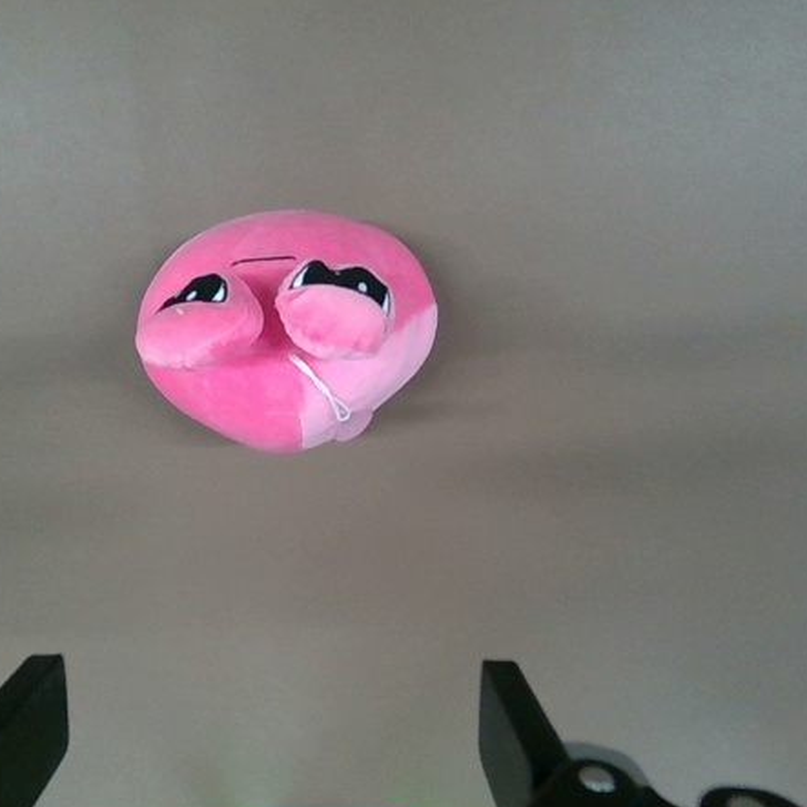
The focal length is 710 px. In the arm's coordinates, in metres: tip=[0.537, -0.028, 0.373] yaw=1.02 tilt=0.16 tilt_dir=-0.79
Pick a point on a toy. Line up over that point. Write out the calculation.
Toy: at (286, 348)
Where the gripper would land: (319, 416)
Gap right in the picture ≈ -0.015 m
Gap up in the picture ≈ 0.041 m
Picture right, in the arm's axes = (cos(yaw), sin(yaw)) = (cos(1.02), sin(1.02)) = (0.523, 0.852)
Picture up, in the arm's axes = (-sin(yaw), cos(yaw)) = (-0.852, 0.523)
Move = gap right × picture right + gap up × picture up = -0.015 × (0.523, 0.852) + 0.041 × (-0.852, 0.523) = (-0.043, 0.009) m
New position = tip + move = (0.537, -0.028) + (-0.043, 0.009) = (0.494, -0.019) m
Distance to move = √((-0.043)² + 0.009²) = 0.044 m
Lined up already (within 0.02 m)? 0.044 ≥ 0.02, so no
